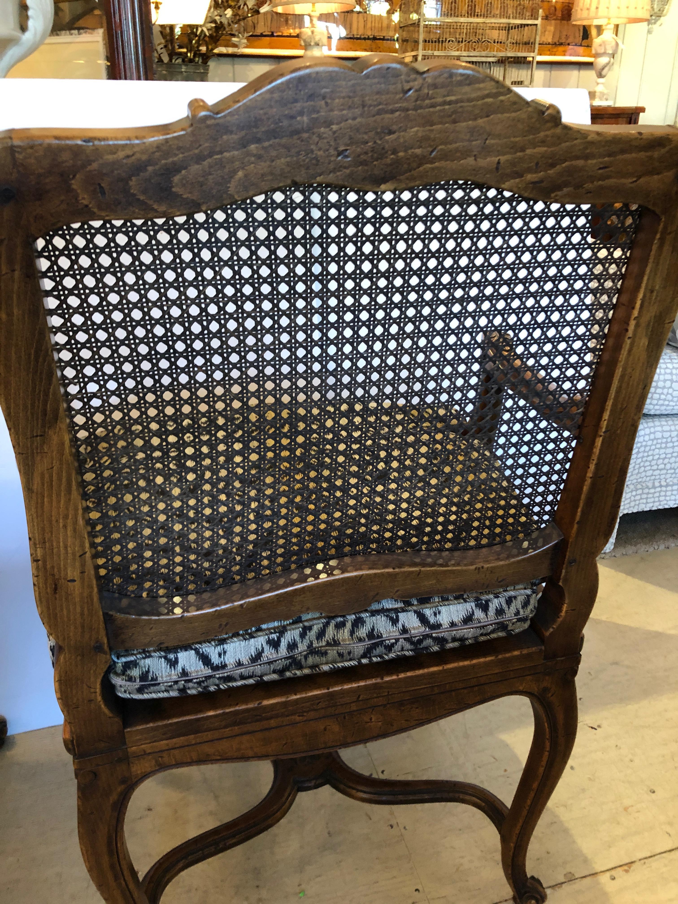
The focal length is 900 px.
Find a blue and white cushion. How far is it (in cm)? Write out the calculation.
Position in the image: (322, 643)
Edge pixels: (112, 679), (535, 603)
Size in pixels = sqrt((535 - 112)^2 + (679 - 603)^2) = 430 px
True size ≈ 43.1 cm
Depth = focal length * true size / size in pixels = 900 * 43.1 / 430 = 90.2 cm
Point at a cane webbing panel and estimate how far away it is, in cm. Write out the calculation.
Position in the image: (321, 376)
Edge pixels: (72, 426), (610, 313)
Size in pixels = sqrt((610 - 72)^2 + (426 - 313)^2) = 550 px
True size ≈ 46.9 cm
Depth = focal length * true size / size in pixels = 900 * 46.9 / 550 = 76.7 cm
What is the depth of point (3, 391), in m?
0.693
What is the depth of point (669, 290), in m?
0.787
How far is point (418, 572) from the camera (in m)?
0.870
